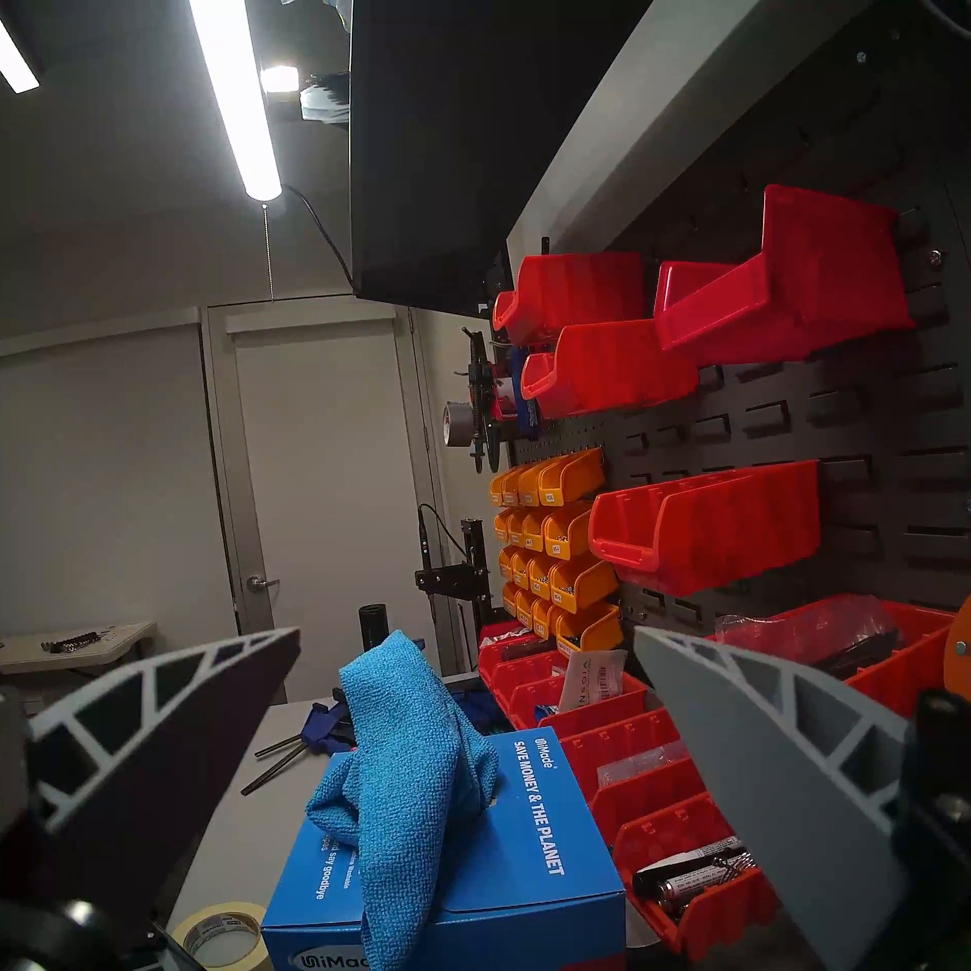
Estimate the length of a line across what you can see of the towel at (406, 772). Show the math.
Real span ≈ 14.8 cm
Edge pixels: (363, 948), (432, 670)
Span in pixels = √((432 - 363)² + (948 - 670)²) = 286 px
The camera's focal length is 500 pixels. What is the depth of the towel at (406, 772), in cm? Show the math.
Distance = focal length × real span / span in pixels = 500 × 14.8 / 286 = 25.9 cm
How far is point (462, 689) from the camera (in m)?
1.04
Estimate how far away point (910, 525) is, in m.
0.29
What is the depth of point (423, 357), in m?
2.67
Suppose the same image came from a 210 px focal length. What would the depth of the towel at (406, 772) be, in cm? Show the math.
Distance = focal length × real span / span in pixels = 210 × 14.8 / 286 = 10.9 cm
